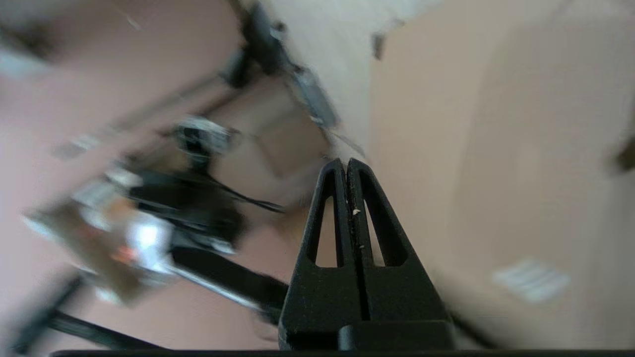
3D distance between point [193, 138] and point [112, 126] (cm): 117
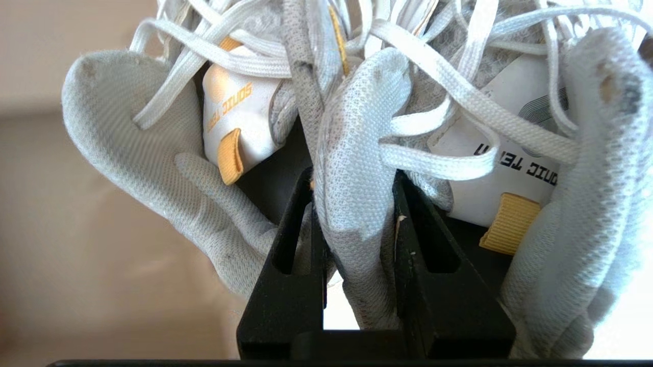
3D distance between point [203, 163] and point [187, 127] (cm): 2
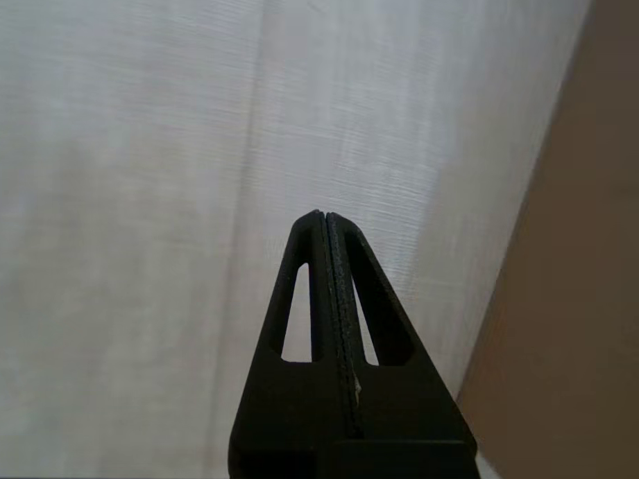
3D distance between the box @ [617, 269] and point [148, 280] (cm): 25
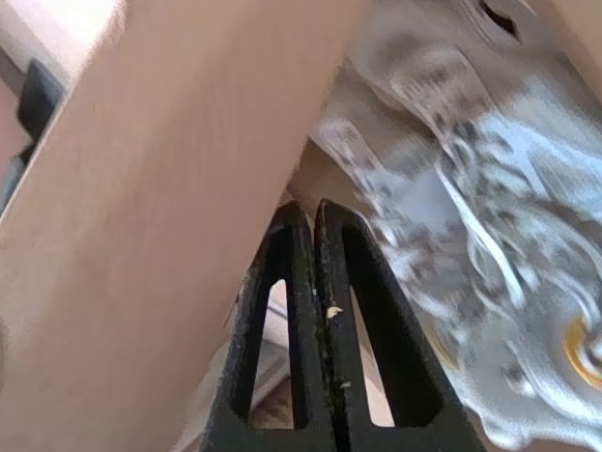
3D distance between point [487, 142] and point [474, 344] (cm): 9
